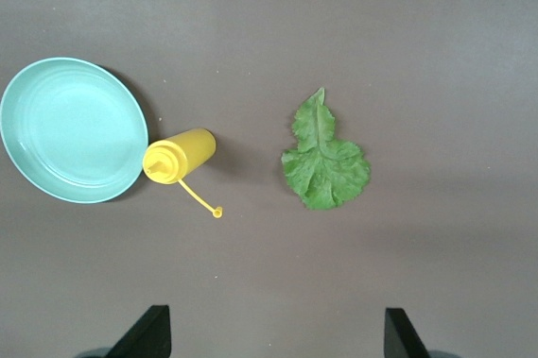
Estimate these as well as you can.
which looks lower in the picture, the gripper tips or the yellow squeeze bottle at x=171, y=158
The gripper tips

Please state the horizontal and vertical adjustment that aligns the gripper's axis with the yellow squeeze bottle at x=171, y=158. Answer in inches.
Left by 4.9in / up by 2.4in

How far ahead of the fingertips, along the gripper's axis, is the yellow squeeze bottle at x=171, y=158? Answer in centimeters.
22.3cm

